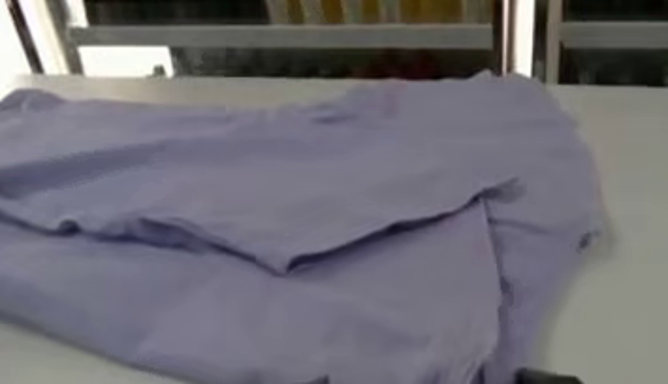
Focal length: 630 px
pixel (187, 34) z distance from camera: 128 cm.
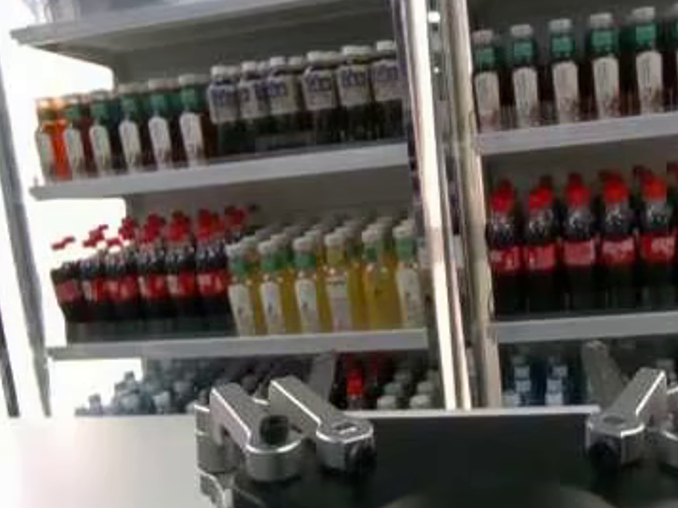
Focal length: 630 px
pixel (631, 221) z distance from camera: 108 cm.
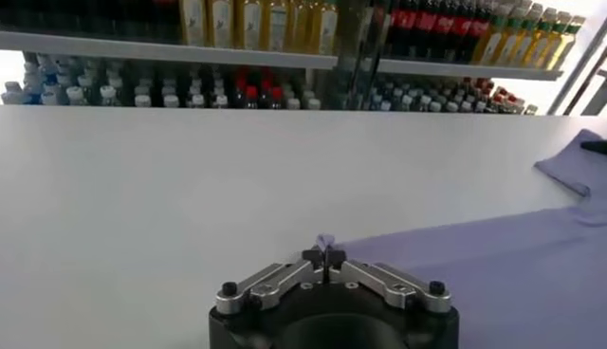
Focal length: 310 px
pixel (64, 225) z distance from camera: 22 cm.
